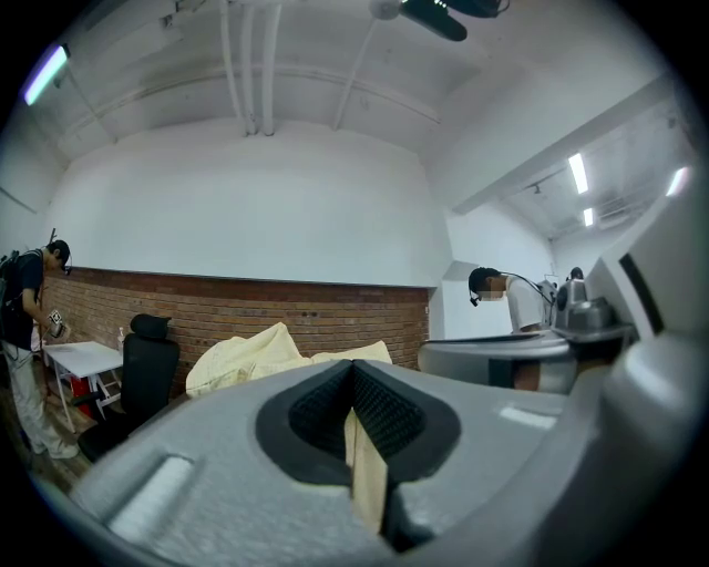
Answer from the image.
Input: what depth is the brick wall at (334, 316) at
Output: 1.262 metres.
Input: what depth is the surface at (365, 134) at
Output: 1.542 metres.
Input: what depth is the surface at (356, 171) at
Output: 1.395 metres.
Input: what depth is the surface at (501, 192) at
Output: 1.086 metres.
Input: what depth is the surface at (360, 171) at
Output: 1.412 metres.
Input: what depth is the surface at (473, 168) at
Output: 1.134 metres.
